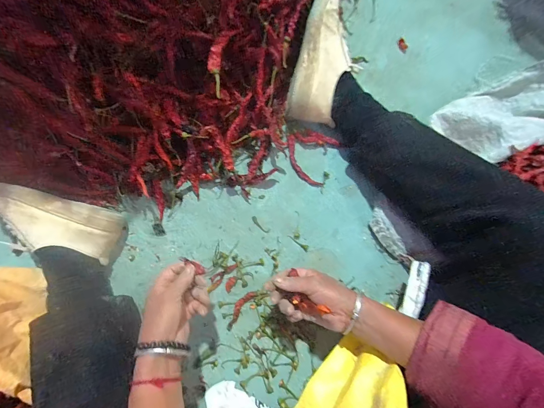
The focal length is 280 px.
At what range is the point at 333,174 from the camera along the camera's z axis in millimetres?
507

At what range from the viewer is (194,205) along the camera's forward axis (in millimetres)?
492

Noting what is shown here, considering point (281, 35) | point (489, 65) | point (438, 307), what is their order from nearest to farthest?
1. point (438, 307)
2. point (281, 35)
3. point (489, 65)

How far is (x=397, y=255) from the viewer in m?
0.469

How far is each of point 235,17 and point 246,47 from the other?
43 mm

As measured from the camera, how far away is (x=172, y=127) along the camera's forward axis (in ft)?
1.526

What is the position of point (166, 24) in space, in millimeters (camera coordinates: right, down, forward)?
(-155, -265, 408)

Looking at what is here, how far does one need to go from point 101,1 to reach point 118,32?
0.036 meters

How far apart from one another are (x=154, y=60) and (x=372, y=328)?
49.0cm

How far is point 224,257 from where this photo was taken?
1.591 feet

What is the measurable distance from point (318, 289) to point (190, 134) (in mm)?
328

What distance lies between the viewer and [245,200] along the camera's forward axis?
0.502 m

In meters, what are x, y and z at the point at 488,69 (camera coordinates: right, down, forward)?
(0.420, -0.261, 0.539)

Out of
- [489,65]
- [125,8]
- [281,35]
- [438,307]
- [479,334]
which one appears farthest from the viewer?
[489,65]

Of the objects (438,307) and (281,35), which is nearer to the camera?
(438,307)

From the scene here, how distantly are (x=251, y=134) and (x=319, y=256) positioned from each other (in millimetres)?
245

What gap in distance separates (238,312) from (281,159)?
0.280 m

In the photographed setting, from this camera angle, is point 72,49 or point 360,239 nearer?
point 72,49

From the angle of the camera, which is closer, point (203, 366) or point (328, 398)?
point (328, 398)

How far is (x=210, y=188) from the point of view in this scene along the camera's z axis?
0.500m

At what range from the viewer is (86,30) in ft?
1.206

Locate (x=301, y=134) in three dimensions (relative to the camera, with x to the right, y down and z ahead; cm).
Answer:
(5.4, -12.8, 51.0)

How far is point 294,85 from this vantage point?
47.0cm
